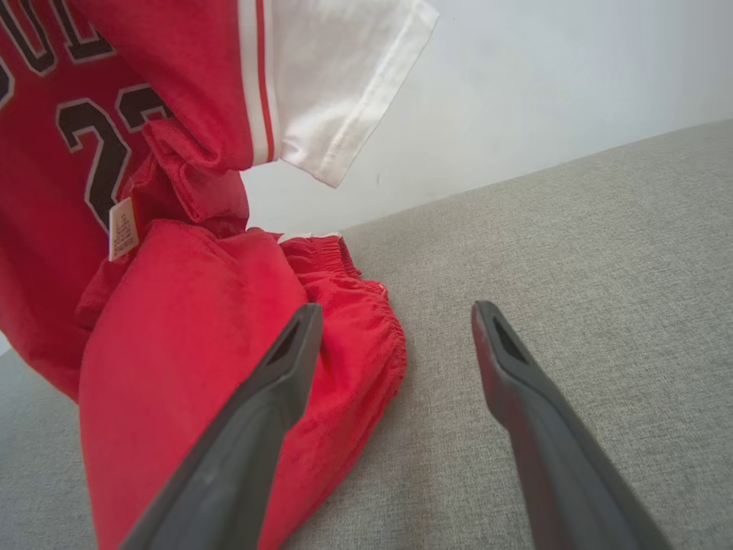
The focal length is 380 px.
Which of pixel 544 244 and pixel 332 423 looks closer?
pixel 332 423

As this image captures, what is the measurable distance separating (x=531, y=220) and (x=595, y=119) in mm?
299

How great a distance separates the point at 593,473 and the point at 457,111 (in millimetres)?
500

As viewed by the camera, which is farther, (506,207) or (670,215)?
(506,207)

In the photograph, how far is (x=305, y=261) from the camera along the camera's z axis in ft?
0.867

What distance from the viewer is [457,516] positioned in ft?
0.471

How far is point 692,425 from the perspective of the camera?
5.13 inches

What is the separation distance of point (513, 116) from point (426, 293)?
0.352 metres

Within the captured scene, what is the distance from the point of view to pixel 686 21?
38.7 cm

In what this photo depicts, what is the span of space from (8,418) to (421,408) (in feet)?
1.207

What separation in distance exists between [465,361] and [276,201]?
1.504 ft

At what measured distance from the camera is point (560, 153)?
19.37 inches

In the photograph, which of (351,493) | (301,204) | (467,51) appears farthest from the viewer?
(301,204)

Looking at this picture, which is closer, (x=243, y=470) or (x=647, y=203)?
(x=243, y=470)

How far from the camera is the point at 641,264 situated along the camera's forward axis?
0.202 m

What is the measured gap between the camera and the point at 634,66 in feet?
1.383

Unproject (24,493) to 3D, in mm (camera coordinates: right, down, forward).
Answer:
(-219, 140, 251)

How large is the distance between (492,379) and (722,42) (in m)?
0.595

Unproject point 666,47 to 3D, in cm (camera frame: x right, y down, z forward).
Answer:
(36.7, -28.0, 40.5)

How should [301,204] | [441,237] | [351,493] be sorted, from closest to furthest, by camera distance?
[351,493] < [441,237] < [301,204]

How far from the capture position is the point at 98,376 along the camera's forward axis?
169 mm

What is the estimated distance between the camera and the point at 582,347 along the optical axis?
6.87 inches

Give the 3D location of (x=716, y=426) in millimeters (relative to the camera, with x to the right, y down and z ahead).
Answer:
(135, 59, 126)
